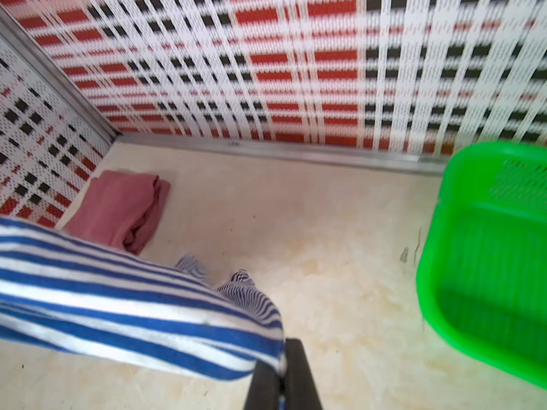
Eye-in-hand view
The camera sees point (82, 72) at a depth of 64.0 cm.
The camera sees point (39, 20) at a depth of 55.1 cm.
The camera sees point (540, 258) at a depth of 37.5 cm.
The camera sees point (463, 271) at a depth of 39.3 cm.
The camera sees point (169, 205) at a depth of 60.4 cm.
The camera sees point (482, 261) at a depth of 39.2 cm.
